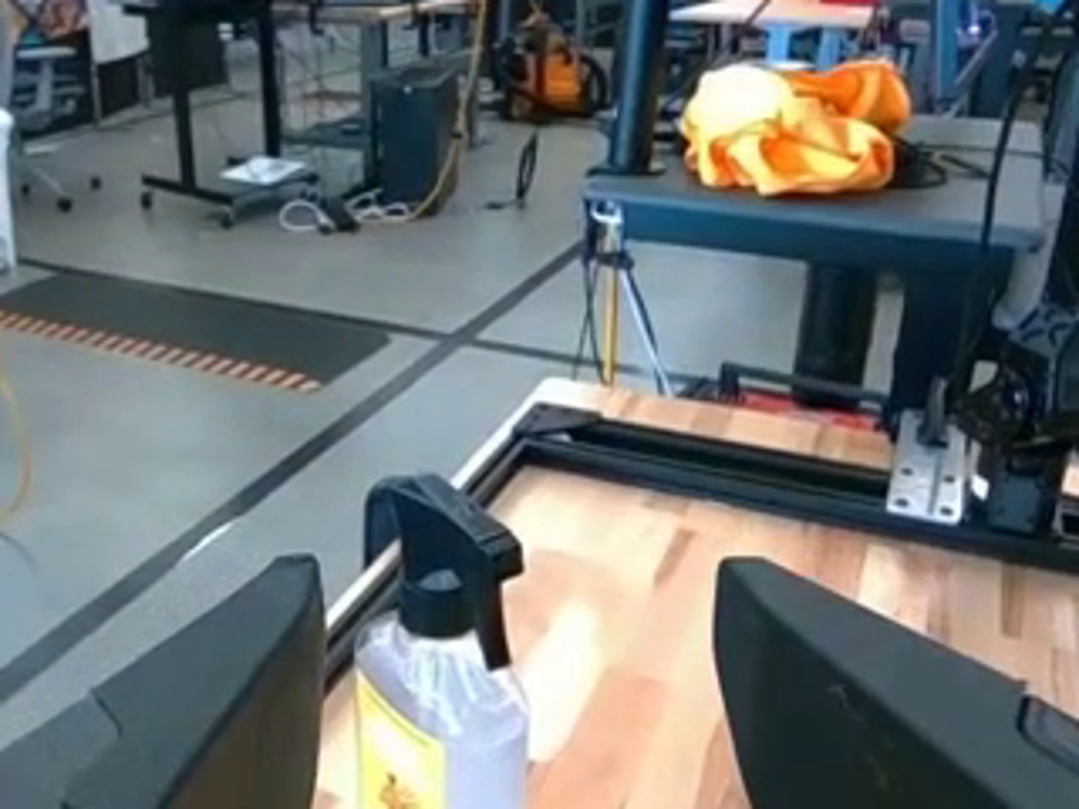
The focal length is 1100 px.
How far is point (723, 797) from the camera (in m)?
0.572
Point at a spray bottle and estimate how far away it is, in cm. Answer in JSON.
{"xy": [440, 706], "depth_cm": 42.9}
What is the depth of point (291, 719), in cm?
8.9
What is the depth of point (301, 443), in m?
2.903
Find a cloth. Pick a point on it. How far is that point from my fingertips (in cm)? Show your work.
Where the fingertips would meet: at (525, 603), depth ≈ 11.0 cm
Cloth: at (787, 129), depth ≈ 112.4 cm
Forward = object depth − fingertip depth = 112.4 − 11.0 = 101.4 cm
Right of the fingertips ≈ 36.4 cm
Down from the fingertips ≈ -31.0 cm
Distance = √(forward² + right² + down²) = √(101.4² + 36.4² + (-31.0)²) = 112.1 cm
